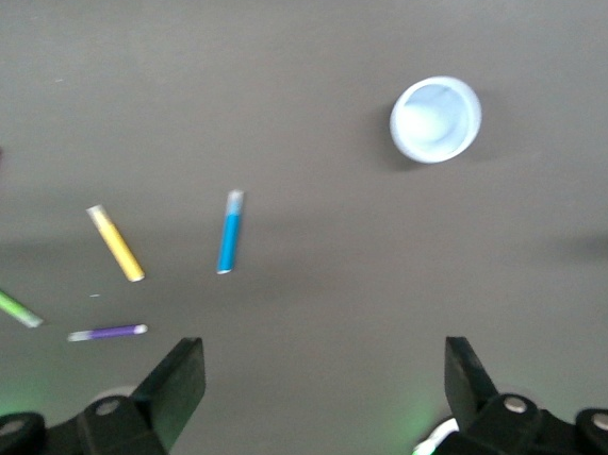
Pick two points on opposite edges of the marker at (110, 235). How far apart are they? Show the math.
True span ≈ 13.0 cm
Edge pixels: (93, 207), (138, 279)
Span in the image = √((138 - 93)² + (279 - 207)²) = 85 px
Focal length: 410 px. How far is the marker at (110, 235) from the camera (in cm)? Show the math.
Depth = focal length · true span / span in the image = 410 · 13.0 / 85 = 62.7 cm
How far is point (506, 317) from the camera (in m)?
0.62
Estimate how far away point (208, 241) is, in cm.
62.6
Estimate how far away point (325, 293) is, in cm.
63.5
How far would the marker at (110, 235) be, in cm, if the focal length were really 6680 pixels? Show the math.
Depth = focal length · true span / span in the image = 6680 · 13.0 / 85 = 1021.6 cm
